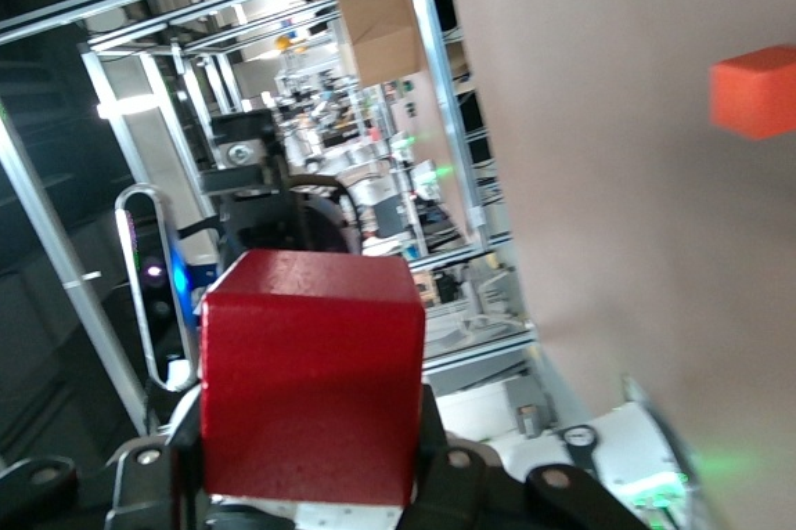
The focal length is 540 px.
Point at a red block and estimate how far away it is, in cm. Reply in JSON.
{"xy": [314, 334], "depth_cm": 12.1}
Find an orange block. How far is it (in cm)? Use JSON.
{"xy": [751, 85], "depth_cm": 37.4}
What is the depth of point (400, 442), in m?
0.123
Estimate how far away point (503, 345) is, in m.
1.525
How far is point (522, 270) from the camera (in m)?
1.433
